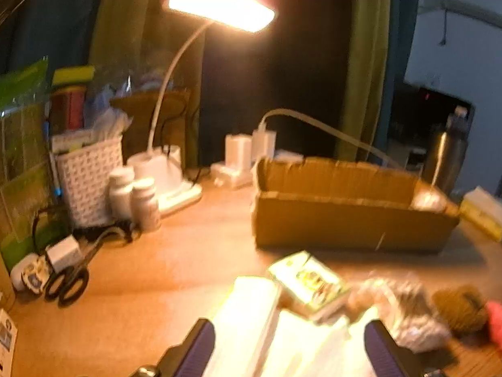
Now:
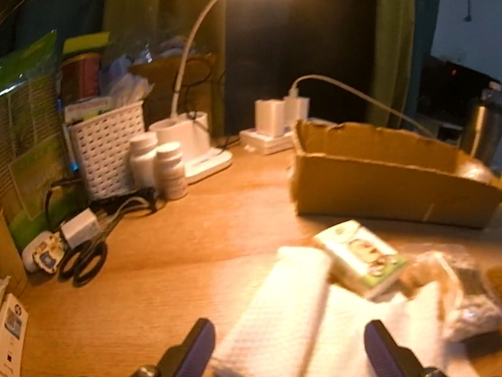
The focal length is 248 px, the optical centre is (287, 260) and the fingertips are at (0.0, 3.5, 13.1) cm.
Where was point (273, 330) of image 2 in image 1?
[228, 348]
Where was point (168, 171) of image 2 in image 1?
[143, 206]
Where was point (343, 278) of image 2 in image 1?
[291, 304]
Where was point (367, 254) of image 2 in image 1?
[313, 283]
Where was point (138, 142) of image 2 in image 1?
[117, 176]
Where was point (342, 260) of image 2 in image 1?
[289, 289]
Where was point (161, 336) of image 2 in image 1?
[136, 352]
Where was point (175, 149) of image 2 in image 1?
[149, 185]
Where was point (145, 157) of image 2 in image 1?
[123, 191]
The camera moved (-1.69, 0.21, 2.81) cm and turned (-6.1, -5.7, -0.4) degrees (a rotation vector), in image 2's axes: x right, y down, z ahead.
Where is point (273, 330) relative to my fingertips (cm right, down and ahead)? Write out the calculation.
Same point in image 1: (228, 348)
Lens distortion: too large to triangulate
Estimated depth ≈ 14.2 cm
Right of the camera = (x − centre x) × depth / focal length = (273 − 287) × 14.2 / 248 = -0.8 cm
Down from the camera = (y − centre y) × depth / focal length = (330 − 260) × 14.2 / 248 = 4.0 cm
From the fingertips = (right, down, depth) − fingertips = (-0.8, 4.0, 14.2) − (0.0, 3.5, 13.1) = (-0.8, 0.5, 1.1) cm
Between the fingers? maybe
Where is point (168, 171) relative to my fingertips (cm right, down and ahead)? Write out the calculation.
Same point in image 1: (143, 206)
Lens distortion: too large to triangulate
Estimated depth ≈ 23.6 cm
Right of the camera ≈ -12.9 cm
Down from the camera ≈ -9.7 cm
From the fingertips = (right, down, depth) − fingertips = (-12.9, -9.7, 23.6) − (0.0, 3.5, 13.1) = (-12.9, -13.2, 10.5) cm
Between the fingers? no
